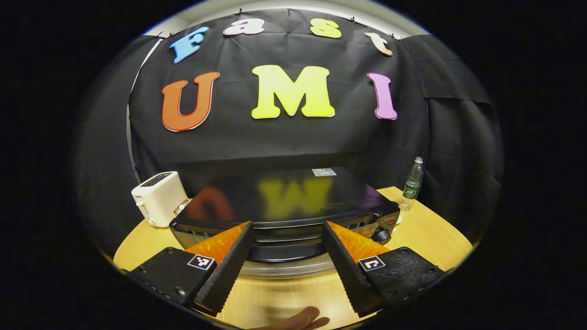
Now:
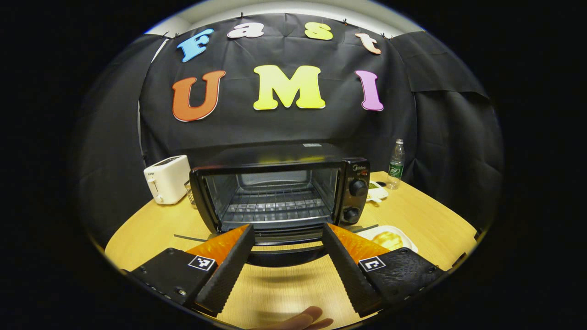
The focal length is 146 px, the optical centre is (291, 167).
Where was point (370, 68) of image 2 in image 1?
[383, 71]
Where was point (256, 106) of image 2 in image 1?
[254, 114]
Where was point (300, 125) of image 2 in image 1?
[306, 136]
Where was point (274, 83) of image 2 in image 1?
[276, 86]
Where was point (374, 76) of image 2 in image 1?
[388, 80]
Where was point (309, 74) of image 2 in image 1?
[316, 75]
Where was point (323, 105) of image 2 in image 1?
[332, 113]
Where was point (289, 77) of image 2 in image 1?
[293, 79]
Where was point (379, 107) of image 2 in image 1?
[393, 115]
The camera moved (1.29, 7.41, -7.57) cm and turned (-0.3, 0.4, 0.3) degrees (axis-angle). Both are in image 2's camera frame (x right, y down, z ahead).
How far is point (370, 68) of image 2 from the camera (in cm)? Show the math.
In image 1: (383, 71)
Lens distortion: too large to triangulate
Depth by eye ≈ 54.9 cm
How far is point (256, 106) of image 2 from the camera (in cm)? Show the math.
In image 1: (254, 114)
Lens distortion: too large to triangulate
Depth by eye ≈ 55.8 cm
